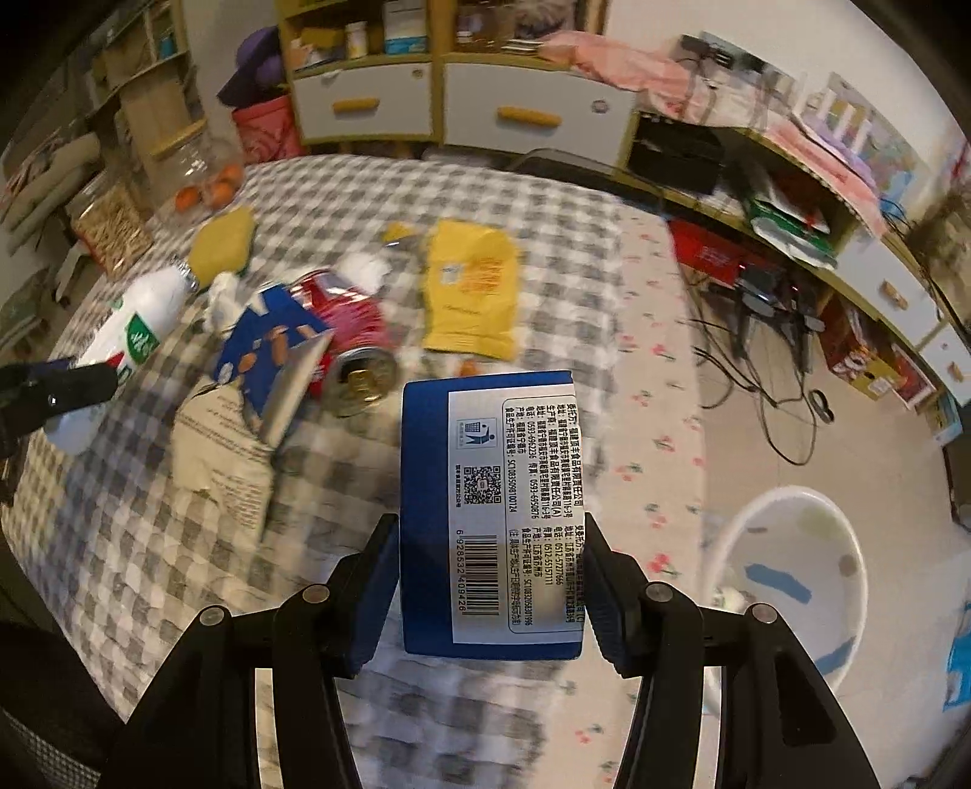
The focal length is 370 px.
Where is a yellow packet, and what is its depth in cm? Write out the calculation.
Pixel: (473, 261)
Edge pixels: (424, 286), (518, 292)
Apparent size = √((518 - 424)² + (292 - 286)²) = 94 px
Physical size ≈ 6.1 cm
Depth = focal length · physical size / apparent size = 370 · 6.1 / 94 = 24.0 cm
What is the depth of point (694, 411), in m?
0.224
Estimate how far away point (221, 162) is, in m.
0.272
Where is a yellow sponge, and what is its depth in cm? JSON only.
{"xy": [220, 247], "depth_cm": 22.9}
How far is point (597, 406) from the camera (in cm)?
21.4
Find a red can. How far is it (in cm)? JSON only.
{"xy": [355, 374], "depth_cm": 18.5}
